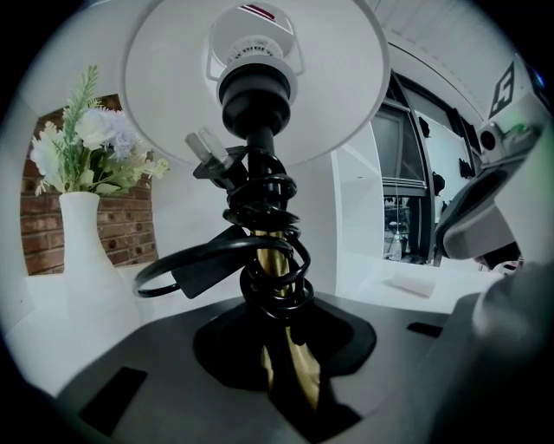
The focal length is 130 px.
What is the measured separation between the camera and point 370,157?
0.30 metres

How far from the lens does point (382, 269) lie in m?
0.27

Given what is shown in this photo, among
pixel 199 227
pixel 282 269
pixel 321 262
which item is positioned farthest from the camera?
pixel 199 227

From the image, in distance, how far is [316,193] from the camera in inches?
6.49

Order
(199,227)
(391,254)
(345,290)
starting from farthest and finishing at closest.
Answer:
(391,254) > (199,227) > (345,290)

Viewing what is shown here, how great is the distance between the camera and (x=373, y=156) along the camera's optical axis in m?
0.29

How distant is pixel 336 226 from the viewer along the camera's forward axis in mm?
148

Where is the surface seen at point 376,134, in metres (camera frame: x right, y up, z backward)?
(0.893, 0.813, -0.891)

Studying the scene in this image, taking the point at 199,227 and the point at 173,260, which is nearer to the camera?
the point at 173,260

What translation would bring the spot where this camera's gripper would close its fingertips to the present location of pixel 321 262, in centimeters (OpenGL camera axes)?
(5.1, 0.1, -6.0)

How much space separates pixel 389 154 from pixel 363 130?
1.12 metres

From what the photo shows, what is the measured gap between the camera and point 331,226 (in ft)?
0.50

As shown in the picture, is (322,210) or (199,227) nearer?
(322,210)

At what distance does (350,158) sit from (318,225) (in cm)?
12.7

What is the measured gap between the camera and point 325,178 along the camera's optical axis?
15.0 centimetres

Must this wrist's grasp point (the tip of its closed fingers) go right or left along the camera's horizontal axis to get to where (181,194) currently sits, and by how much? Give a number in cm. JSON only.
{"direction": "left", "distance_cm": 49.9}

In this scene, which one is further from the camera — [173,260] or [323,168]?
[323,168]

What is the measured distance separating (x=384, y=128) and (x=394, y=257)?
1172mm

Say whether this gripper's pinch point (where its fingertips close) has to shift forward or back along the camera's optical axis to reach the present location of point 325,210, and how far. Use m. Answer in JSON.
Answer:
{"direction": "forward", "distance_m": 0.047}

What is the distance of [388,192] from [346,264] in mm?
880

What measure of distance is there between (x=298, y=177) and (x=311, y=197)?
39 mm

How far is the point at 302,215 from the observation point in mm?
189

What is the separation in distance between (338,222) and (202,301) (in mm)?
272

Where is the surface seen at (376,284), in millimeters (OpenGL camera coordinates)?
(199, -124, -215)

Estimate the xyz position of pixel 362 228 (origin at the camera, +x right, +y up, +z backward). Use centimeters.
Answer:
(25.2, -1.4, -35.4)

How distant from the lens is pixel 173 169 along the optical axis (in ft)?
1.81

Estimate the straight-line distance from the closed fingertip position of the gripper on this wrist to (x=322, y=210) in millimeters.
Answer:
99
